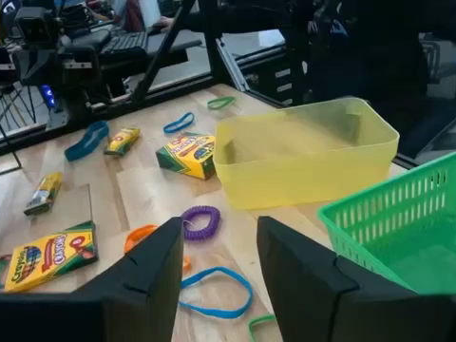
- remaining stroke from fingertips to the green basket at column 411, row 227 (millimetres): 149
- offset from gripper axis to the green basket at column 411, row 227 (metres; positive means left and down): -0.189, 0.085
